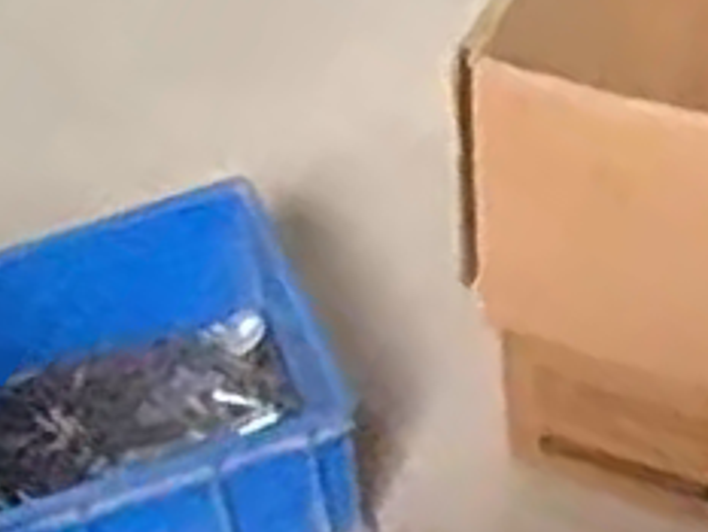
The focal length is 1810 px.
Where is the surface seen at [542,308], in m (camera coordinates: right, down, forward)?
(0.135, 0.030, 1.293)

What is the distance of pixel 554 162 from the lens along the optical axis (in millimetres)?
1247

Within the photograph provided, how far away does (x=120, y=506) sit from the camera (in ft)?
4.244

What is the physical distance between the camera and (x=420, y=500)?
4.549 ft

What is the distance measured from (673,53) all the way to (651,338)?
1.086 ft

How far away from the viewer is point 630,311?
1298 mm

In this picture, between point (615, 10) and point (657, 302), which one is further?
point (615, 10)

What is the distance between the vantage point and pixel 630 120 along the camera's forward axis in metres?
1.233

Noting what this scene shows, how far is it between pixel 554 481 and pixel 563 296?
0.527 feet

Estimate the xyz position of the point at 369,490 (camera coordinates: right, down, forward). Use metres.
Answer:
(0.012, 0.172, 1.391)

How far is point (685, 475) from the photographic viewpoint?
134.9cm

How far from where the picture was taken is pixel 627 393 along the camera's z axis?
4.358 ft

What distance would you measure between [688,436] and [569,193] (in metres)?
0.218

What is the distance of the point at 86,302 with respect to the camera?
4.893ft

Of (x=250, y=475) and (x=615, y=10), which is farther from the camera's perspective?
(x=615, y=10)

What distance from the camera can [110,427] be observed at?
150.1 cm

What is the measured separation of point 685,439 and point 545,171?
0.800 feet

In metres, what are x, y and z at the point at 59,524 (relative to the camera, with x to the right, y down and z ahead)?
(-0.206, 0.181, 1.278)

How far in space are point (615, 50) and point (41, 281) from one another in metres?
0.507

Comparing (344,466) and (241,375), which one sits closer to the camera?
(344,466)

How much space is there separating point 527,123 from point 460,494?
30.8cm
